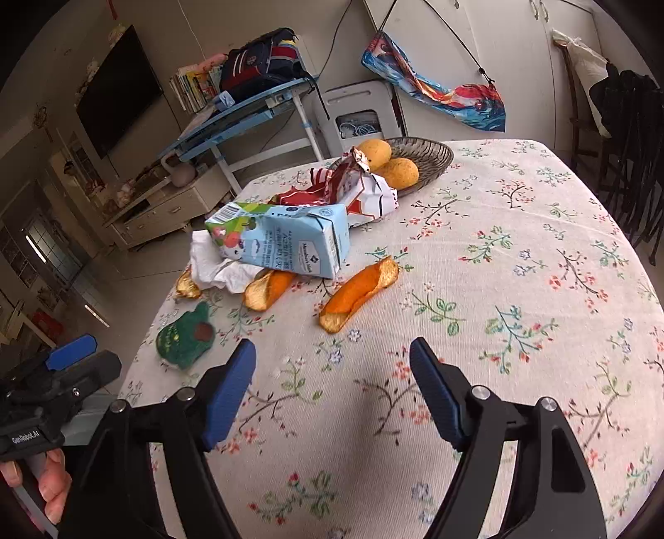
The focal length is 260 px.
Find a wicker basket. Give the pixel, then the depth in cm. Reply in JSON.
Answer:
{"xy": [431, 161], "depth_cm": 26.8}

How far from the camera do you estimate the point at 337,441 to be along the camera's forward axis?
0.116 m

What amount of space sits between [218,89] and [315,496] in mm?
1588

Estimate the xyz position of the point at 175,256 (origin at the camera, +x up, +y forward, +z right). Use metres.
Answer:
(0.143, 1.401, -0.990)

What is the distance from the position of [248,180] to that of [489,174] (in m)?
1.598

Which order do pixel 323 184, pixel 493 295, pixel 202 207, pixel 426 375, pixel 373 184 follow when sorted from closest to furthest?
pixel 426 375
pixel 493 295
pixel 373 184
pixel 323 184
pixel 202 207

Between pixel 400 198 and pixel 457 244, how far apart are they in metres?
0.087

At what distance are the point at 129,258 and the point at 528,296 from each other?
2.696m

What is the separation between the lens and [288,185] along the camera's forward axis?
0.348m

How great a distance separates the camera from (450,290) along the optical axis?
0.156 m

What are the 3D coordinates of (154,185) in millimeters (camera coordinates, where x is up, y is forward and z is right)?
(625, 1325, -1192)

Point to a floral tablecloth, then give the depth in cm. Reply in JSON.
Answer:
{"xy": [519, 256], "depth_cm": 14.9}

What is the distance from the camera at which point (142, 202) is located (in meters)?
1.507

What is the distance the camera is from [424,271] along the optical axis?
0.570ft

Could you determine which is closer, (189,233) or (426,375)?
(426,375)

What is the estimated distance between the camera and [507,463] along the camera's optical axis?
0.245 feet

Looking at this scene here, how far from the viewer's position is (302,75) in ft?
2.622

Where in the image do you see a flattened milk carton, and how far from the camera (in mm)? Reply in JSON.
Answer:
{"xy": [286, 240], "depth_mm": 186}

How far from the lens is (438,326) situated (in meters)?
0.143

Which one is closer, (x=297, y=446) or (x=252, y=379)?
(x=297, y=446)
